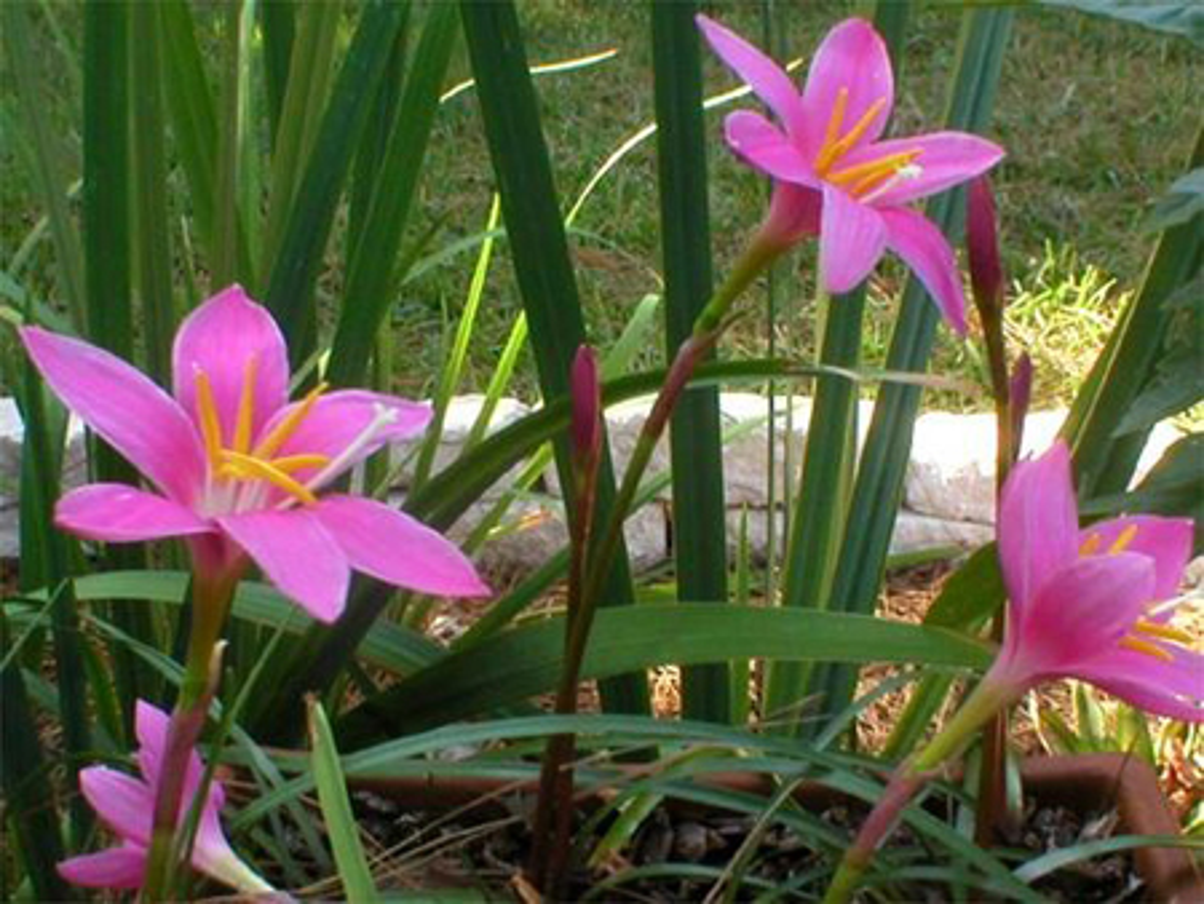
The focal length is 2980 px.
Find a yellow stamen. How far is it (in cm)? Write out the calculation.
Location: (266, 474)
Opposite edges: (223, 453), (317, 498)
Apparent span = √((317 − 223)² + (498 − 453)²) = 104 px
Actual span ≈ 1.5 cm
Distance = focal length × actual span ÷ apparent span = 2980 × 1.5 ÷ 104 = 43.0 cm
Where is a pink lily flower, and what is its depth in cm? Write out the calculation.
Location: (247, 464)
Opposite edges: (22, 335), (482, 587)
Apparent span = √((482 − 22)² + (587 − 335)²) = 525 px
Actual span ≈ 7.5 cm
Distance = focal length × actual span ÷ apparent span = 2980 × 7.5 ÷ 525 = 42.6 cm
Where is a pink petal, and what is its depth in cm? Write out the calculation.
Location: (121, 410)
Opposite edges: (25, 327), (202, 480)
Apparent span = √((202 − 25)² + (480 − 327)²) = 234 px
Actual span ≈ 3.3 cm
Distance = focal length × actual span ÷ apparent span = 2980 × 3.3 ÷ 234 = 42.0 cm
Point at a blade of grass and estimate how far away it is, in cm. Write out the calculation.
Location: (640, 651)
Opposite edges: (341, 720), (983, 645)
Apparent span = √((983 − 341)² + (720 − 645)²) = 646 px
Actual span ≈ 12.2 cm
Distance = focal length × actual span ÷ apparent span = 2980 × 12.2 ÷ 646 = 56.3 cm
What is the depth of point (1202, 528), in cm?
55.8
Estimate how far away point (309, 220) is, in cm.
60.9
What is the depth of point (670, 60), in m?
0.61
